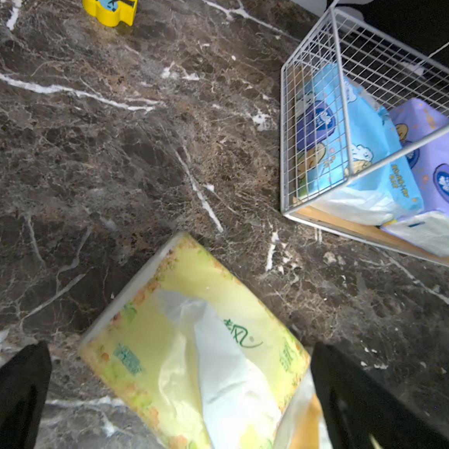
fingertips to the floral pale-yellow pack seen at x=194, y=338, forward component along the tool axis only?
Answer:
The floral pale-yellow pack seen at x=194, y=338: 1.5 inches.
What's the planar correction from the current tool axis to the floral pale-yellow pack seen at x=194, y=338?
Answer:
It's 0.2 inches right and 1.5 inches down in the gripper's frame.
